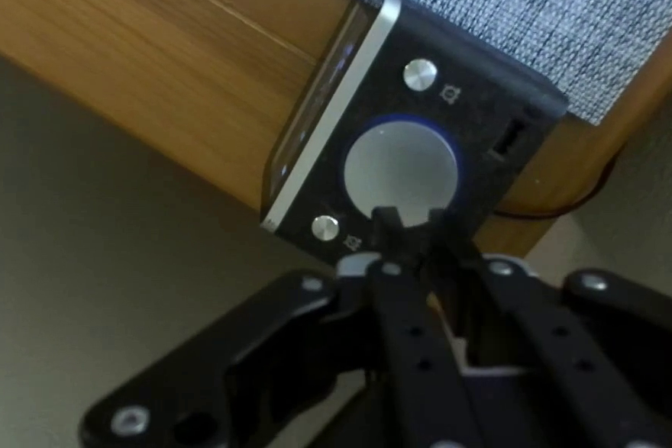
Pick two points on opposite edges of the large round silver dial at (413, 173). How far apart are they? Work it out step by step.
Real span: about 3.7 cm
Endpoints: (346, 158), (457, 184)
Span in pixels = sqrt((457 - 346)^2 + (184 - 158)^2) = 114 px
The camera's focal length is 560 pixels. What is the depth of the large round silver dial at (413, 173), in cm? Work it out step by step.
Depth = focal length * real span / span in pixels = 560 * 3.7 / 114 = 18.2 cm
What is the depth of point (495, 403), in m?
0.089
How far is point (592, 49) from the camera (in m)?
0.225
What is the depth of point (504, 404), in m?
0.089
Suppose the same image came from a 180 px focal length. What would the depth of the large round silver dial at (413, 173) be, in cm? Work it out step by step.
Depth = focal length * real span / span in pixels = 180 * 3.7 / 114 = 5.8 cm
